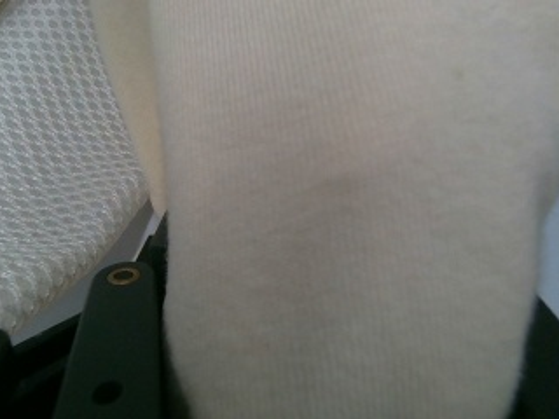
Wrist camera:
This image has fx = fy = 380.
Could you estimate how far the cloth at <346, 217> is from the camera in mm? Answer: Roughly 63 millimetres
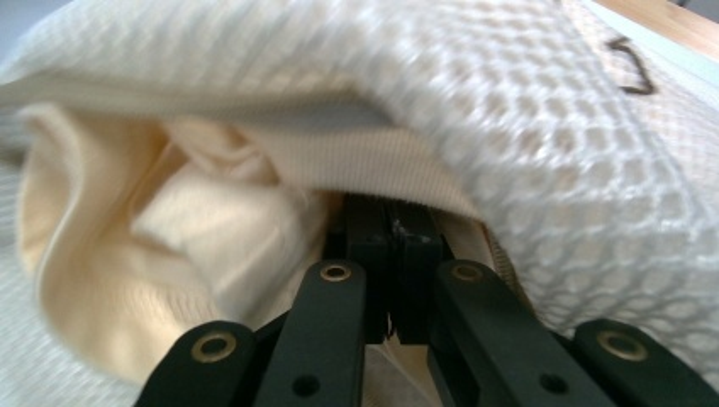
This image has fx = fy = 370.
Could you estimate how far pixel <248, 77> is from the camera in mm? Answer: Roughly 75 millimetres
